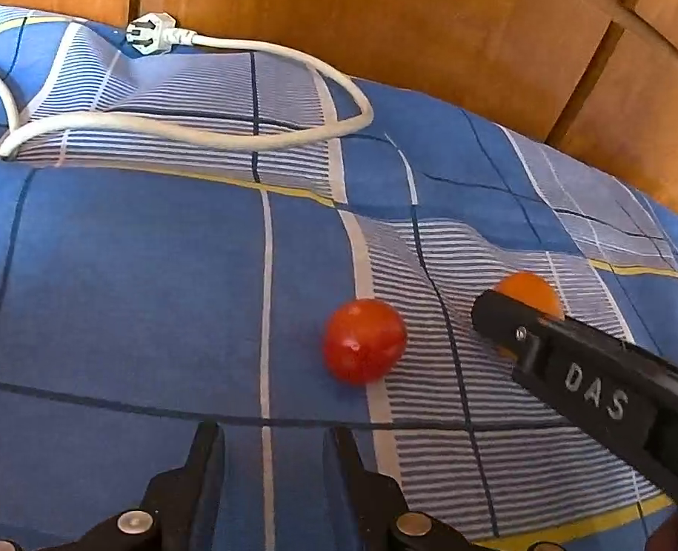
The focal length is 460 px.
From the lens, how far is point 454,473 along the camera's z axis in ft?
0.458

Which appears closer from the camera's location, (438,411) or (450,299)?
(438,411)

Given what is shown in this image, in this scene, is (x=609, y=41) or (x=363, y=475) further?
(x=609, y=41)

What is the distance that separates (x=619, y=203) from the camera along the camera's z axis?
0.359 m

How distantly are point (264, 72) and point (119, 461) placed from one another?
0.728 feet

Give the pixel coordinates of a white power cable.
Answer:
[197,136]

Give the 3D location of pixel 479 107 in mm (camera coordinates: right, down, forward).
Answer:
(128, -149, 372)

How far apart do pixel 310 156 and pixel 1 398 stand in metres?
0.173

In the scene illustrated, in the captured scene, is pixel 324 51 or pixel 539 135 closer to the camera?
pixel 324 51

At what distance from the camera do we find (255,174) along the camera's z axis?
20.3cm

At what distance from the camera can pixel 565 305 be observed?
0.736 feet

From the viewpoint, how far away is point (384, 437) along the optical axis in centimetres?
14.0

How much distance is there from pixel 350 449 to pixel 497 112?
0.362 metres

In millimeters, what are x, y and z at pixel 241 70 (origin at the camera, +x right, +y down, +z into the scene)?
(-52, -120, 242)

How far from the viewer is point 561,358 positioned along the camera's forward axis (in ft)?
0.327

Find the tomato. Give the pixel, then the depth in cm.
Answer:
(364, 341), 13.9 cm

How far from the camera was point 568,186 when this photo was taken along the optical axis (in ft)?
1.080

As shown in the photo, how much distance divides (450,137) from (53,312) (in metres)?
0.259

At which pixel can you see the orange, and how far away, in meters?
(527,293), 0.176 meters

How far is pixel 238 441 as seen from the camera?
12.3 cm
